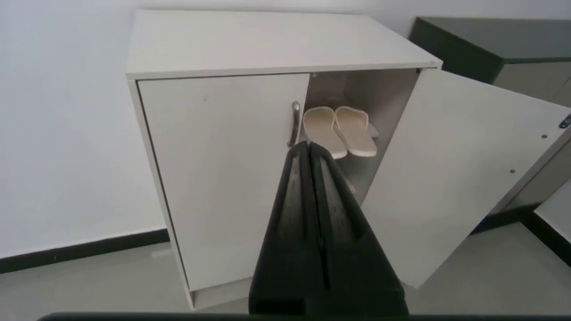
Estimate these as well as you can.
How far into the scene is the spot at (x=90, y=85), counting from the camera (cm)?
59.1 cm

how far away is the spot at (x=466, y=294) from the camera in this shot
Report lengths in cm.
96.8 cm

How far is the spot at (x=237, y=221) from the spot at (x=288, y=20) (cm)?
39.9 cm

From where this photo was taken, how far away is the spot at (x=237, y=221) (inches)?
23.0 in

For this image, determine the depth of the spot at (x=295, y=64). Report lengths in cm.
39.4 cm

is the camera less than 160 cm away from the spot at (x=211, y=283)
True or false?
true

